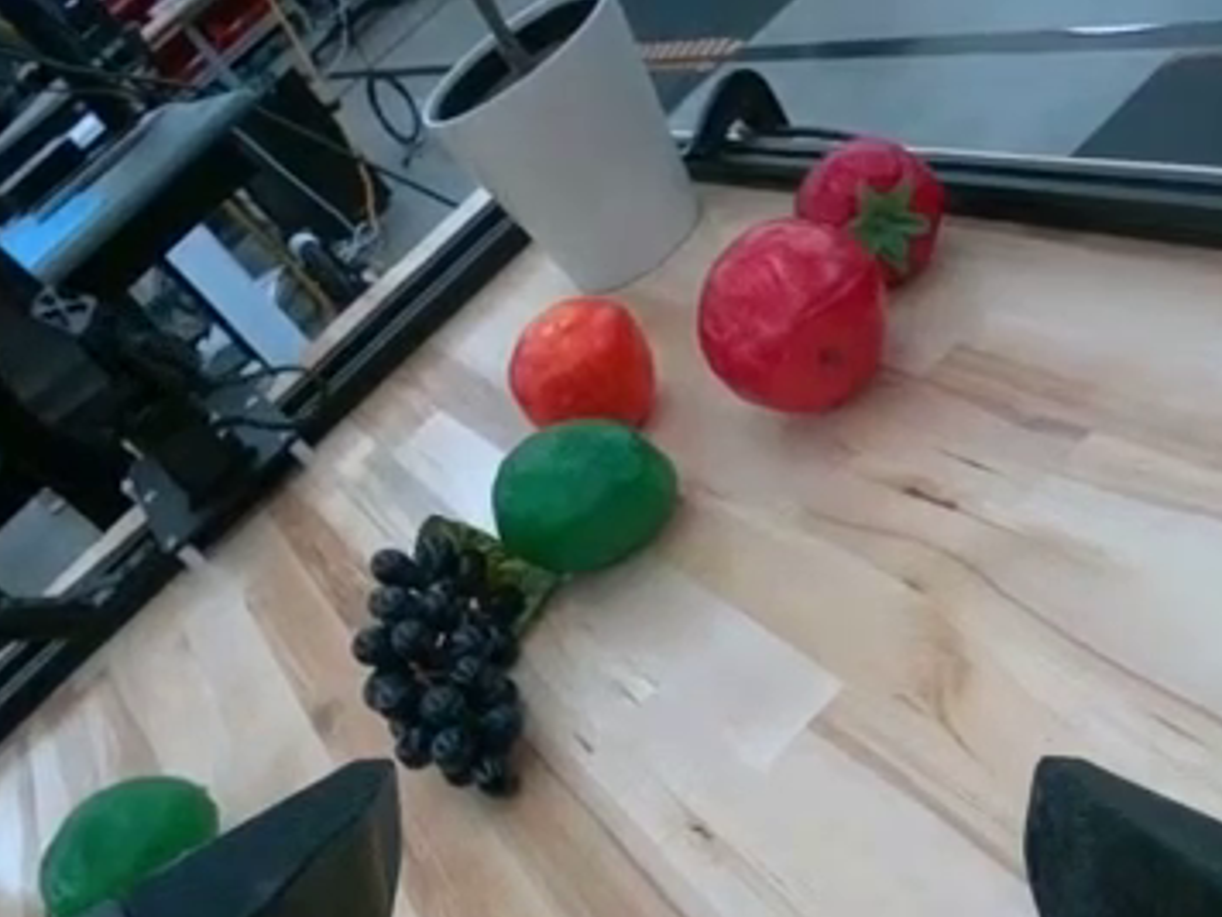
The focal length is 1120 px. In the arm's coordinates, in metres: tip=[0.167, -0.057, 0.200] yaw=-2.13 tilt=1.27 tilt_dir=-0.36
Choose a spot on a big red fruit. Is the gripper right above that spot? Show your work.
Big red fruit: at (794, 279)
Going straight down, the gripper lands: below the image
Gap right in the image: about -0.007 m
Gap up in the image: about 0.367 m
Image right, in the arm's axes = (cos(yaw), sin(yaw)) = (cos(-2.13), sin(-2.13)) = (-0.531, -0.848)
Image up, in the arm's axes = (-sin(yaw), cos(yaw)) = (0.848, -0.531)
Move = gap right * image right + gap up * image up = -0.007 * (-0.531, -0.848) + 0.367 * (0.848, -0.531) = (0.315, -0.189) m
Target = tip + move = (0.167, -0.057) + (0.315, -0.189) = (0.482, -0.246) m
Length of the move = sqrt(0.315^2 + (-0.189)^2) = 0.367 m
Lined up (within 0.02 m)? 0.367 >= 0.02, so no
